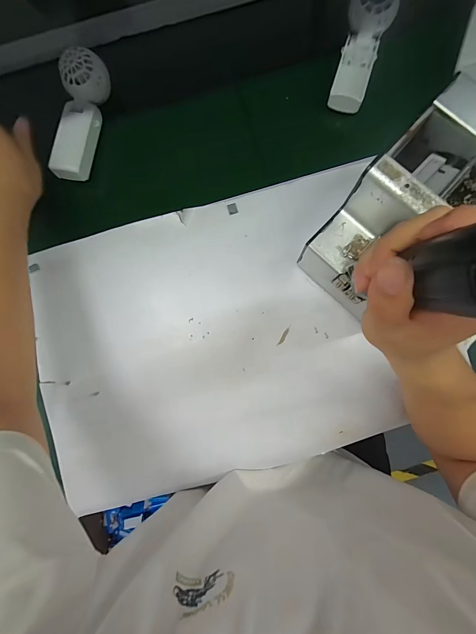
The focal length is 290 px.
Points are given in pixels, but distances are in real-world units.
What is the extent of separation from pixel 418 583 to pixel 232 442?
0.21m

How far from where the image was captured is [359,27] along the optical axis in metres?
0.40

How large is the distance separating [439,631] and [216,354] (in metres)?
0.28

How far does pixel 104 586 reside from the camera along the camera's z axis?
191 millimetres

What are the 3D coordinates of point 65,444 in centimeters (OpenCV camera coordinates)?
(-21.5, 15.9, 36.5)

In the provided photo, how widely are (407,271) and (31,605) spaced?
25.7 centimetres

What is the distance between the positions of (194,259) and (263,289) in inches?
3.85

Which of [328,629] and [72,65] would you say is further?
[72,65]

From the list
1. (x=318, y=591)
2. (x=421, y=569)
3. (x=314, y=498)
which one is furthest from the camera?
(x=314, y=498)

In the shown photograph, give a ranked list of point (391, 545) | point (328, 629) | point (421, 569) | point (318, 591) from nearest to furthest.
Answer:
point (328, 629) → point (318, 591) → point (421, 569) → point (391, 545)

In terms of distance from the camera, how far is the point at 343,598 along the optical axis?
0.624ft

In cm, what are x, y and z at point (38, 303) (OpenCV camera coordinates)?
(-25.7, -1.7, 37.7)

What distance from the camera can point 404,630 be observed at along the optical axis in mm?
174

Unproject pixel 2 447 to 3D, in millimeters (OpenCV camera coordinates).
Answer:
(-158, 88, 198)

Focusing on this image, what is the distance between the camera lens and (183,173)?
42.8 cm

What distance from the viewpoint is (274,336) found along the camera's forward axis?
1.217 ft

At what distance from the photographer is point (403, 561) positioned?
0.738ft

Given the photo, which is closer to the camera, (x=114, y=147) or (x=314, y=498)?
(x=314, y=498)

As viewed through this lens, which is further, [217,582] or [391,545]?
[391,545]

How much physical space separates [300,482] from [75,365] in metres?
0.32

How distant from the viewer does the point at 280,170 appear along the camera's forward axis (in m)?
0.43

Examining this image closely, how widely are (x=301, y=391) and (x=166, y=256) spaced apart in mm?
243

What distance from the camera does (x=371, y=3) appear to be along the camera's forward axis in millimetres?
384
